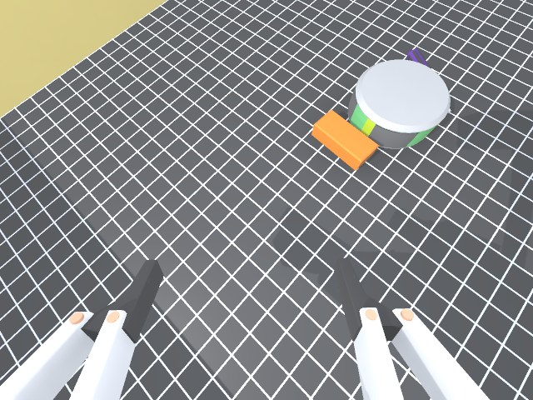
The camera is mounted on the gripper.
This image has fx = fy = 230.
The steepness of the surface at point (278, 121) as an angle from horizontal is 0°.
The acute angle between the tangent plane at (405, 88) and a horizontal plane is 0°.
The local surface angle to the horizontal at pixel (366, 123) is 90°.
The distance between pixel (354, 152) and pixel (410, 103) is 66 millimetres.
